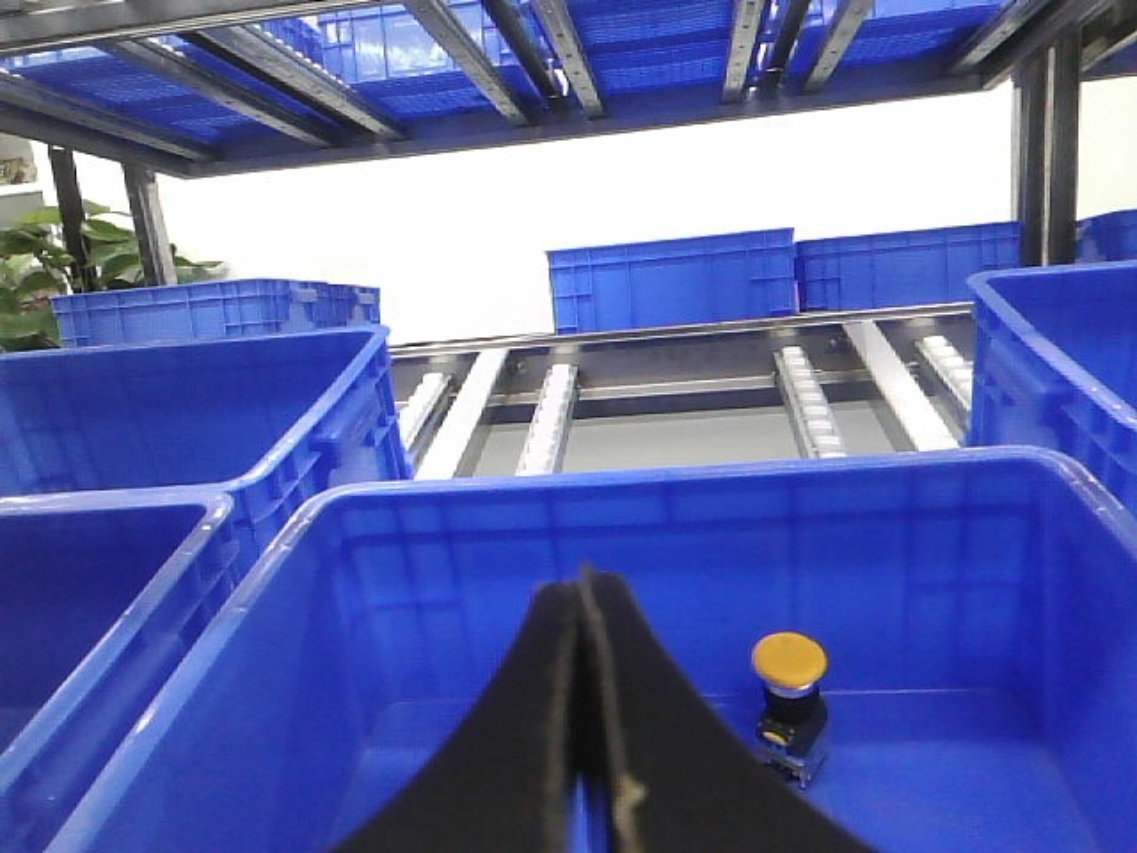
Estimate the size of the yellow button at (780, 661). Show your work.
Real size ~ 3.9 cm
Edges: (752, 661), (826, 661)
Apparent size = 826 - 752 = 74 px
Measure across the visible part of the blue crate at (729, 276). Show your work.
Real size ~ 42.8 cm
Edges: (553, 292), (792, 271)
Apparent size = sqrt((792 - 553)**2 + (292 - 271)**2) = 240 px
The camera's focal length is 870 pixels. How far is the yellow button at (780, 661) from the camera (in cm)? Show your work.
Distance from the camera = focal length * real size / apparent size = 870 * 3.9 / 74 = 45.9 cm
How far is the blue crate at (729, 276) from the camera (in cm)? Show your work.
Distance from the camera = focal length * real size / apparent size = 870 * 42.8 / 240 = 155.2 cm
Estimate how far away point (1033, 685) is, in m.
0.506
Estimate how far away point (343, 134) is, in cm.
216.0
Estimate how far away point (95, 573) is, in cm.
56.9
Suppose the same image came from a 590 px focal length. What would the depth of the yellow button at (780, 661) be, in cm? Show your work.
Distance from the camera = focal length * real size / apparent size = 590 * 3.9 / 74 = 31.1 cm
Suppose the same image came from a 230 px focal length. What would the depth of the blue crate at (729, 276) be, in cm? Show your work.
Distance from the camera = focal length * real size / apparent size = 230 * 42.8 / 240 = 41.0 cm
